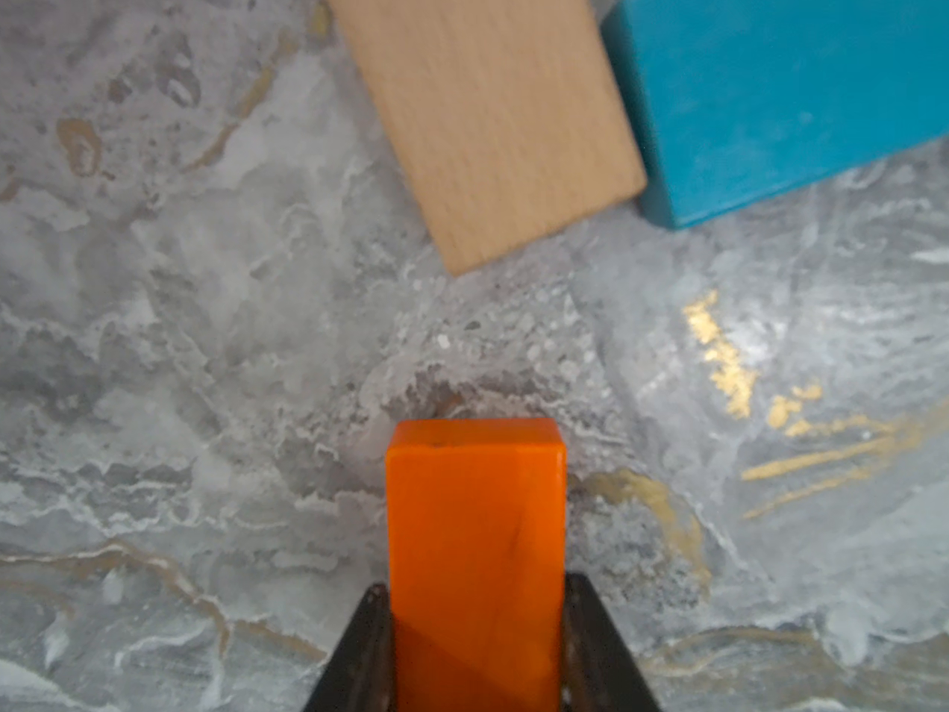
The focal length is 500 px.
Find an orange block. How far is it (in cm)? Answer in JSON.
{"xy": [476, 474], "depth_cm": 7.9}
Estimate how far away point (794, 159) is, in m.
0.068
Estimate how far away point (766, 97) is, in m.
0.067
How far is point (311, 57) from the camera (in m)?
0.088
